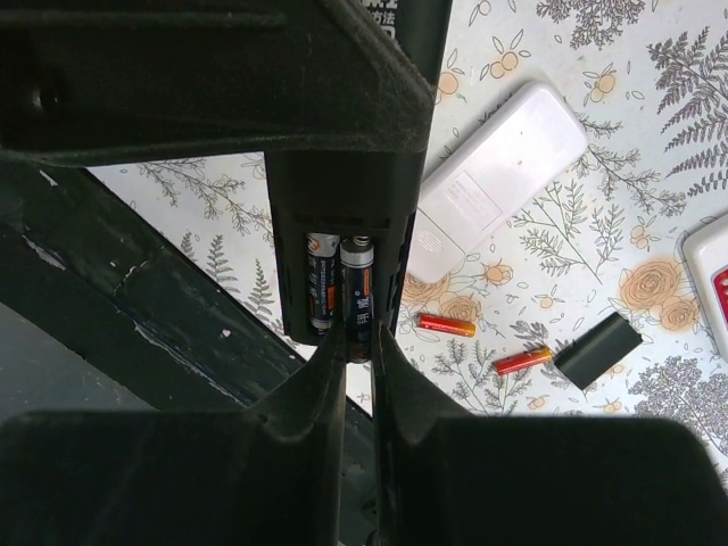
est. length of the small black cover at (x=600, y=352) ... 0.062 metres
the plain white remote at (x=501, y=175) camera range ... 0.264 metres
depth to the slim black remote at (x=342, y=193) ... 0.111 metres
